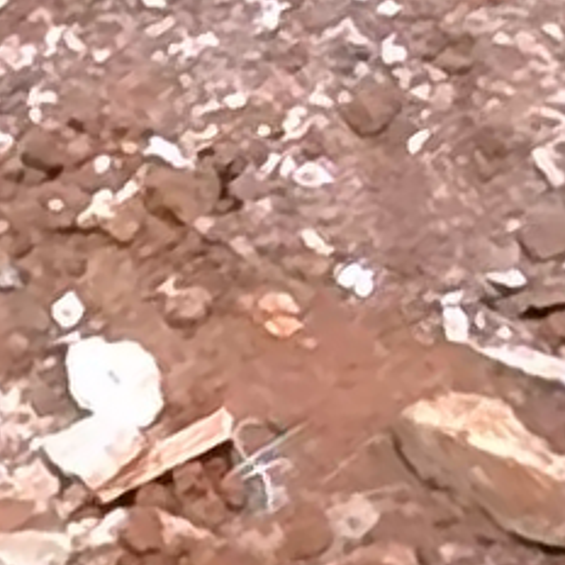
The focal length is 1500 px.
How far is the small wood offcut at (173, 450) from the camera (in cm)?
96.5
